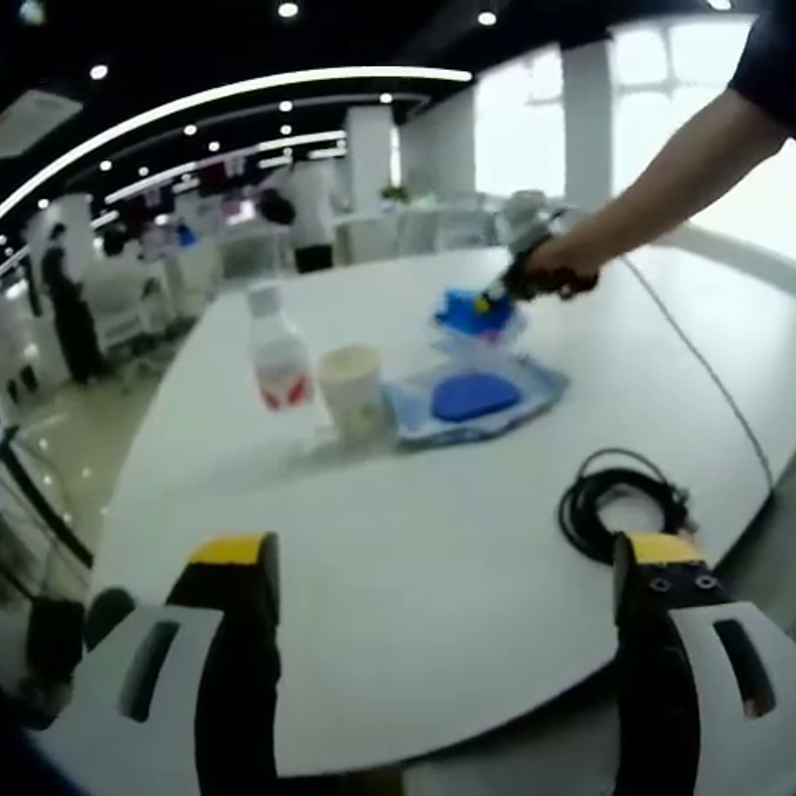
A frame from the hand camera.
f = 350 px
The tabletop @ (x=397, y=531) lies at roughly 27.0cm from the camera.
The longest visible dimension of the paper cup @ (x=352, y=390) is 9.6cm.
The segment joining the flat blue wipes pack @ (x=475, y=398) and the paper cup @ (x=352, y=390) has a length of 14.5cm.
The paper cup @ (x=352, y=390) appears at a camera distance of 32.6cm.
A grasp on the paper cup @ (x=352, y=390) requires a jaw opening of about 5.4cm.
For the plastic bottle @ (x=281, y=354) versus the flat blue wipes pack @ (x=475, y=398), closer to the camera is the plastic bottle.
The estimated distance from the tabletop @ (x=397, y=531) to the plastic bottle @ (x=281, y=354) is 18.4cm.
